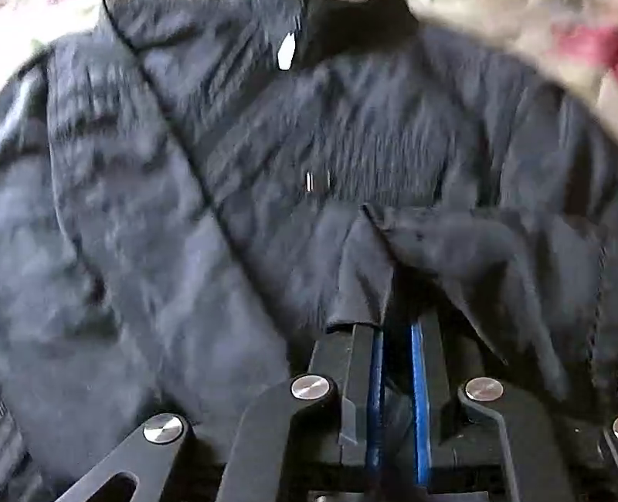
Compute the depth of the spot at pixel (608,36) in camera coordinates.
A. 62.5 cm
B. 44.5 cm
B
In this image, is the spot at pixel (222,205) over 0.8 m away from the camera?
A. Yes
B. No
B
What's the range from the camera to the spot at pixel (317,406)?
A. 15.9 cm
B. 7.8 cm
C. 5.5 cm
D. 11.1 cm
B
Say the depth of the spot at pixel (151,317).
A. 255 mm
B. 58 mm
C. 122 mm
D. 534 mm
A
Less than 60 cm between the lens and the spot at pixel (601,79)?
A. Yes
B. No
A
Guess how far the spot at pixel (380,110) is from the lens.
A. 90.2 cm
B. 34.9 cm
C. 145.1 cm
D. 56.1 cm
B
